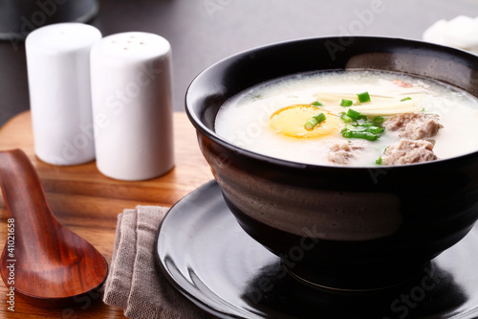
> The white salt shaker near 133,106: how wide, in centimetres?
Looks like 4.4cm.
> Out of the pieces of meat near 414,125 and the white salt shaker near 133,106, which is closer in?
the pieces of meat
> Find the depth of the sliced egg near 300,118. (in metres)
0.468m.
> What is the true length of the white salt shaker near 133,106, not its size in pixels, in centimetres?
About 8.3cm, I think.
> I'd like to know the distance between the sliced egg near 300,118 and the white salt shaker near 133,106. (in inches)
approx 5.5in
